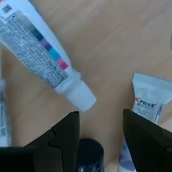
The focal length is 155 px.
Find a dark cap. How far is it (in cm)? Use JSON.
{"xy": [90, 153], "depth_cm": 12.7}
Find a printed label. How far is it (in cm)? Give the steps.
Pixel: (29, 45)
Edges: (0, 16), (63, 78)
Size in pixels = sqrt((63 - 0)^2 + (78 - 16)^2) = 88 px
Real size: about 5.3 cm
Depth = focal length * real size / size in pixels = 155 * 5.3 / 88 = 9.3 cm
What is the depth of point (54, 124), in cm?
13.0
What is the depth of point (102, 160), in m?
0.131
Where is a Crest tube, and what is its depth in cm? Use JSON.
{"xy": [149, 102], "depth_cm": 12.8}
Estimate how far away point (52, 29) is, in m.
0.109
